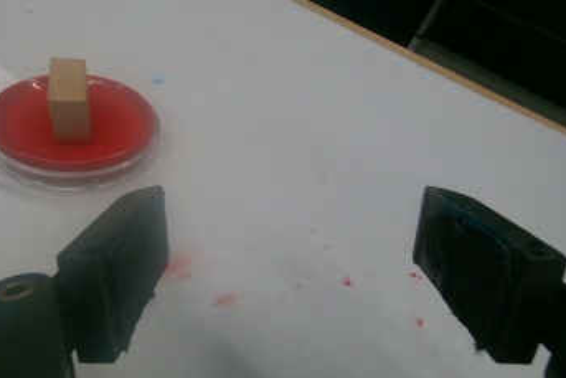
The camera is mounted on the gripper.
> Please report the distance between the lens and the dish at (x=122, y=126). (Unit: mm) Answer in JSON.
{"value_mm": 183}
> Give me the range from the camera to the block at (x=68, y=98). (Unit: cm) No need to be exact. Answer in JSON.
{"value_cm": 15}
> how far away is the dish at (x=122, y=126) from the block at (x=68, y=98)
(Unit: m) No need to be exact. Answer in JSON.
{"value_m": 0.03}
